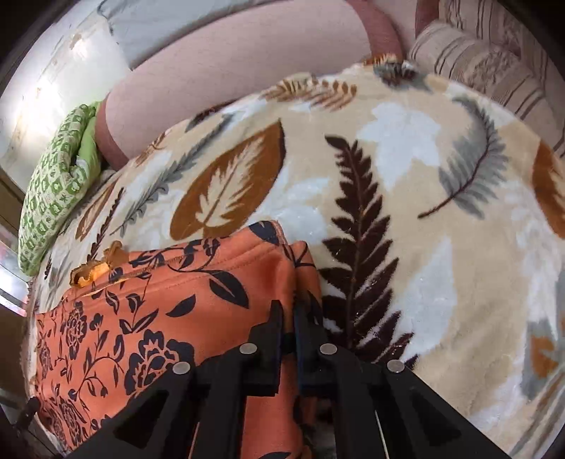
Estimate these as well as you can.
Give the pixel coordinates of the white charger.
not in view
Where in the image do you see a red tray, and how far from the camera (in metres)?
can't see any red tray
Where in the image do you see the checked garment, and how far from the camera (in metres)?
checked garment not found
